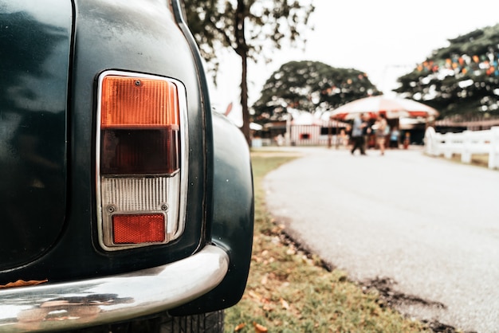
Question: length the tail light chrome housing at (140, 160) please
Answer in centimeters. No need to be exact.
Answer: 25cm

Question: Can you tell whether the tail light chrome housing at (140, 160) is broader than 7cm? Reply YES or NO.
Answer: YES

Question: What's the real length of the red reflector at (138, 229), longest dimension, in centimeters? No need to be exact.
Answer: 7cm

